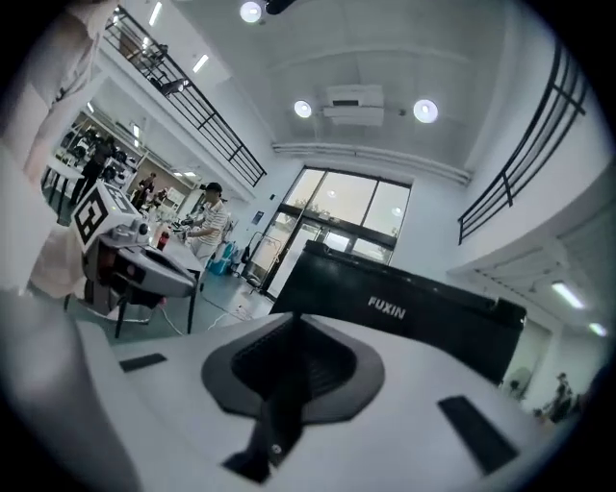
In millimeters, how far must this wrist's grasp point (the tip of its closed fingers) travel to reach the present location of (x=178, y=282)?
150

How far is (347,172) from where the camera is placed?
4.392 m

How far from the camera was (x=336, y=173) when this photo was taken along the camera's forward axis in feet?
15.050

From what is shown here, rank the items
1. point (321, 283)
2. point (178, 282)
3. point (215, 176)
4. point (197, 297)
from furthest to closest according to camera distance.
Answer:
1. point (215, 176)
2. point (197, 297)
3. point (321, 283)
4. point (178, 282)

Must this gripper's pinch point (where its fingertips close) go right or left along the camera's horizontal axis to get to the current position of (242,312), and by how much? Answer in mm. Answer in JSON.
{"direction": "left", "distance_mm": 1064}

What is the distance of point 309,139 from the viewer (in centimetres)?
486.7

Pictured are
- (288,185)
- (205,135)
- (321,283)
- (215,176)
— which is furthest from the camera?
(288,185)

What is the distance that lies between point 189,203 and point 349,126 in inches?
337.63

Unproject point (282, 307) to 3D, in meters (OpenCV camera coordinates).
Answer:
(-0.036, 0.134, 0.290)

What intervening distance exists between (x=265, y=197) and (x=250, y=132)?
7.675 feet

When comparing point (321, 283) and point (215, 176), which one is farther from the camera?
point (215, 176)

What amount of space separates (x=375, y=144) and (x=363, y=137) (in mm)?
538

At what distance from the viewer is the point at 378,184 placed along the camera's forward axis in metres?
3.883

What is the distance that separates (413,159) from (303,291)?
15.376 ft

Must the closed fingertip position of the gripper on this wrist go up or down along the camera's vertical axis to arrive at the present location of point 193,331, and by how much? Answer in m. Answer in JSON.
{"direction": "down", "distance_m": 0.964}

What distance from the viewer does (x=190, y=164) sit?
359.3 centimetres

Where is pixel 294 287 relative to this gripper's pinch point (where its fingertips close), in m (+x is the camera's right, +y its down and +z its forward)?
(-0.005, 0.039, 0.186)

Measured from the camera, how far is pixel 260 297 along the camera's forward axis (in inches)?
150.08

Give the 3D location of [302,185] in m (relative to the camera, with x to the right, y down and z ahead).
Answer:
(0.099, -2.003, 4.871)

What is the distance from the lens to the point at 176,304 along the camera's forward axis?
1508 mm

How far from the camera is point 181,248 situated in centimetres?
142.5

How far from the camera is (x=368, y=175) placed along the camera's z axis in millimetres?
4111

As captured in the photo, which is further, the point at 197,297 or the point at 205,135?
the point at 205,135

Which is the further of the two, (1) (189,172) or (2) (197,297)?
(1) (189,172)

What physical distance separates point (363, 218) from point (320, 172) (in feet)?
7.725

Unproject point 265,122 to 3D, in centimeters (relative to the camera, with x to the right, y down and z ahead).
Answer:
(-121.2, -424.9, 417.5)

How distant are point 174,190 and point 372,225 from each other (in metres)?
9.254
